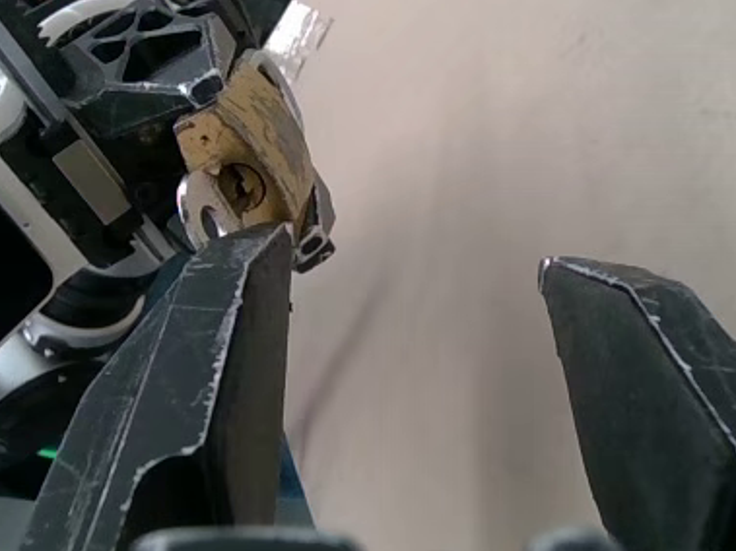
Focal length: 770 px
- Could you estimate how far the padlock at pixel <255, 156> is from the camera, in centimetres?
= 14.0
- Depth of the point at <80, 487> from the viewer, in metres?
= 0.061
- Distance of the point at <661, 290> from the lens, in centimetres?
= 8.0
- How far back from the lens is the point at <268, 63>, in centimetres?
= 16.4
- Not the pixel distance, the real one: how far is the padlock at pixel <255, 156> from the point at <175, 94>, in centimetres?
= 2.1
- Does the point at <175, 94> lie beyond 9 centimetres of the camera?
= yes
